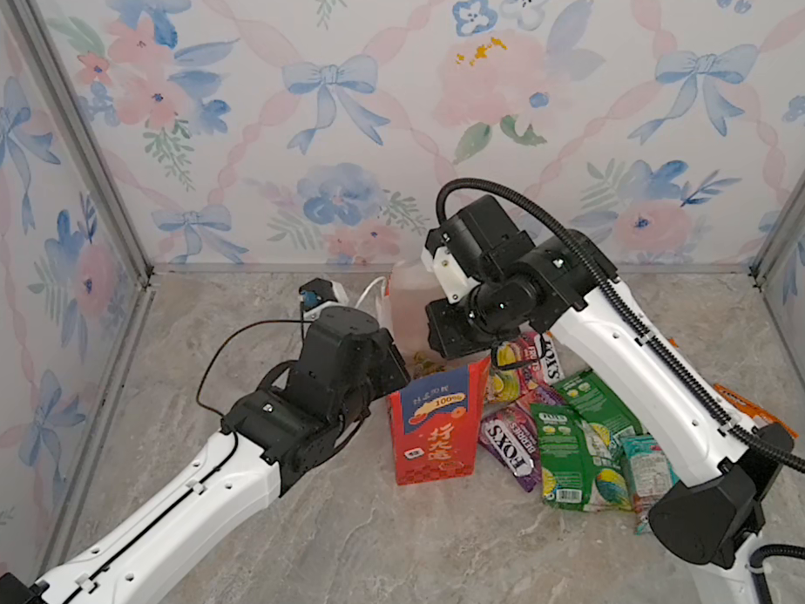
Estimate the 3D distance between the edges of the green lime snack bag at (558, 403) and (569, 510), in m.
0.163
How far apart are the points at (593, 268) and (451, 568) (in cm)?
49.8
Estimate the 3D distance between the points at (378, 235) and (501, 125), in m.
0.305
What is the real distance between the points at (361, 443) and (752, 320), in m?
0.731
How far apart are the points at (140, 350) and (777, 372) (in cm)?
108.4
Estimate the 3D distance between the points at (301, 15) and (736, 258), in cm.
90.7
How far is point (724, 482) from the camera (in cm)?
50.2
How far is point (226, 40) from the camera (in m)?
0.935
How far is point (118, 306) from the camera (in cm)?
120.8
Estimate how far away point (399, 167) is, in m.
1.106
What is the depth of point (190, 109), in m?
1.014
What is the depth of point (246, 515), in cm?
52.7
